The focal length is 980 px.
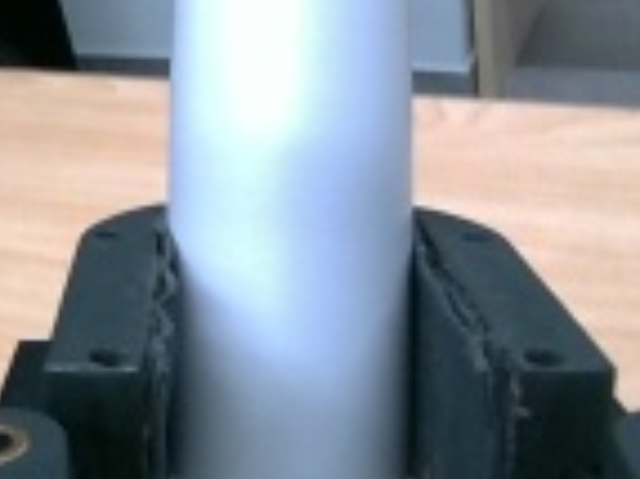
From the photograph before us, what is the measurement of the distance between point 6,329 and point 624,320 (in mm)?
205

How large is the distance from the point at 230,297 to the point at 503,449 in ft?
0.093

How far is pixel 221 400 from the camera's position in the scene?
9.1 centimetres

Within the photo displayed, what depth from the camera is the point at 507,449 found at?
0.251ft

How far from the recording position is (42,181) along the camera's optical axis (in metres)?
0.415

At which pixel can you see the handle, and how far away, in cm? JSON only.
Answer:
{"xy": [288, 248], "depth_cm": 9.0}

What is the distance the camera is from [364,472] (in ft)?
0.304

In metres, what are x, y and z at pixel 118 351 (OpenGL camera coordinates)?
(-0.016, -0.009, -0.075)

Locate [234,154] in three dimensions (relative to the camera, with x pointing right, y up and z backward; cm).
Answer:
(-0.8, 0.8, -9.1)

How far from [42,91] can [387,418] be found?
1.400 ft

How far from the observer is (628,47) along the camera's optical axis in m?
1.605

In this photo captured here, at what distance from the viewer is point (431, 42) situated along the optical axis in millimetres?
1482

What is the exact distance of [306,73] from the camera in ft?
0.299

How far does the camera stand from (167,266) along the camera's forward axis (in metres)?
0.094

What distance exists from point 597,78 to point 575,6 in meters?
0.253
